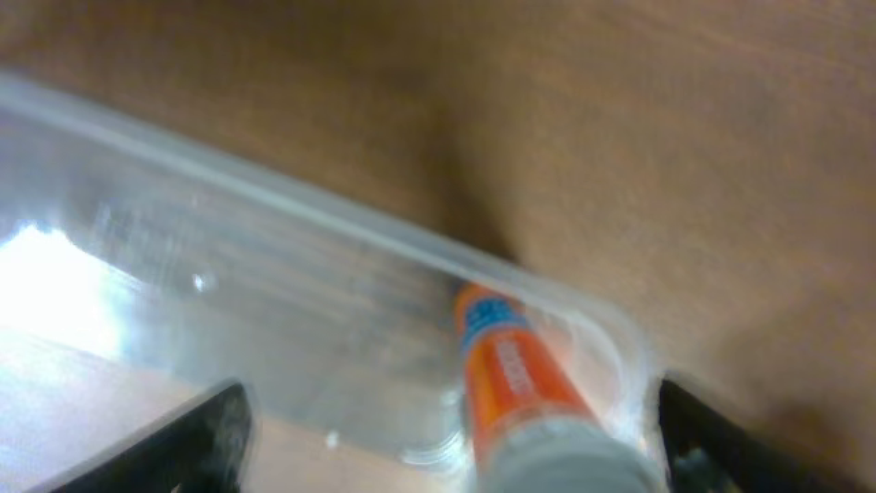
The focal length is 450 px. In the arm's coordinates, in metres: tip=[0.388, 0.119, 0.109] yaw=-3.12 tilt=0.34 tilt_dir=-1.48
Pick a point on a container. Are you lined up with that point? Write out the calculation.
Container: pixel (196, 273)
Spot straight below the gripper: (441, 297)
Error right in the picture ≈ -0.119 m
Error up in the picture ≈ 0.011 m
Picture right, in the arm's axes = (cos(yaw), sin(yaw)) = (cos(-3.12), sin(-3.12)) = (-1.000, -0.022)
Picture up, in the arm's axes = (-sin(yaw), cos(yaw)) = (0.022, -1.000)
Move = error right × picture right + error up × picture up = -0.119 × (-1.000, -0.022) + 0.011 × (0.022, -1.000) = (0.119, -0.008) m
Goal = tip + move = (0.388, 0.119) + (0.119, -0.008) = (0.507, 0.111) m
Distance to move = √(0.119² + (-0.008)²) = 0.119 m
Lined up (within 0.02 m)? 0.119 ≥ 0.02, so no
